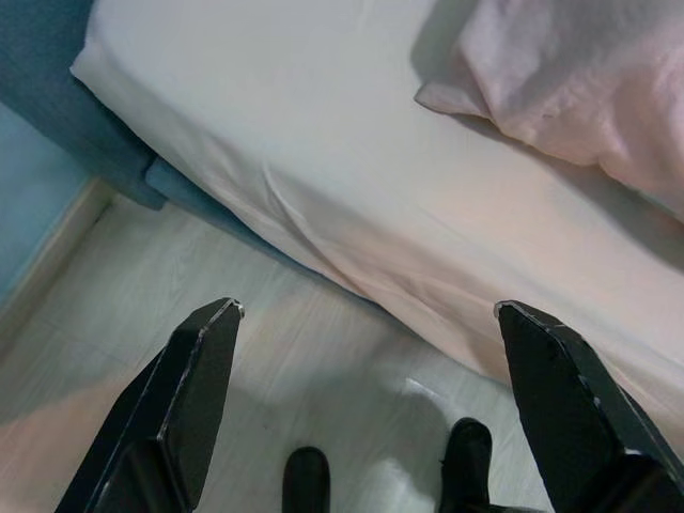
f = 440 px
Prompt: Are the camera and point <181, 60> less than 770 mm apart?
Response: Yes

Prompt: How much distance separates the camera from point <566, 43>? (in millimetres) Roughly is fine.
Response: About 265 mm

Prompt: How far from the camera would you say point <192, 110> is? (in millimetres) Roughly is fine.
Response: About 353 mm

Prompt: How far is point <566, 43> located from point <548, 298>? (in millimetres) Roughly is fine.
Response: About 168 mm

